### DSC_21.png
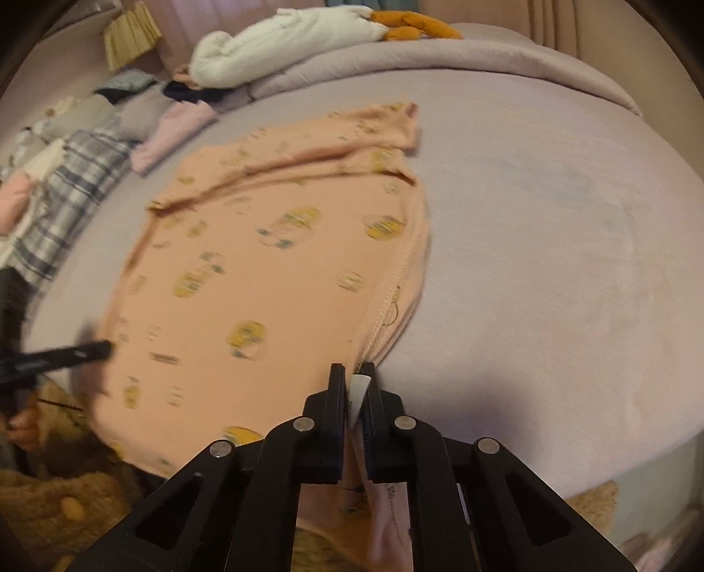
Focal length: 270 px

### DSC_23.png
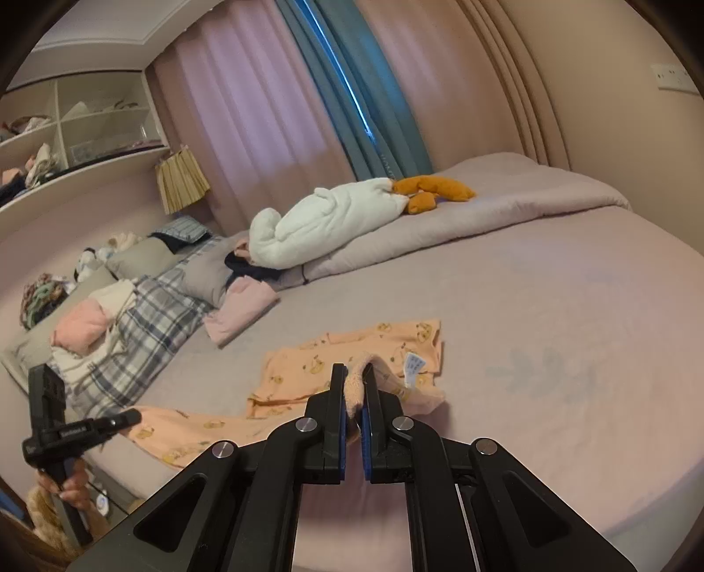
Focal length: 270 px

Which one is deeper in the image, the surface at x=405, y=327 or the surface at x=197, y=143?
The surface at x=197, y=143.
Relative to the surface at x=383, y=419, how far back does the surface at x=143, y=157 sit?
107 centimetres.
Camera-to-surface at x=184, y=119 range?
130 centimetres.
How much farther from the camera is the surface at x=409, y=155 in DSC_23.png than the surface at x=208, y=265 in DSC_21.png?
110 centimetres.
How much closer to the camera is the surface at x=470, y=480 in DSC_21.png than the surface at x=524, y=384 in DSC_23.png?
21 centimetres.
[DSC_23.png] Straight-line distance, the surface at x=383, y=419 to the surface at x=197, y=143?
203 centimetres.
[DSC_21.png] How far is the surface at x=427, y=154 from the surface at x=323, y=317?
18 centimetres.
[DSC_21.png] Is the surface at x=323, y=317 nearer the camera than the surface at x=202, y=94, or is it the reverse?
The surface at x=323, y=317.
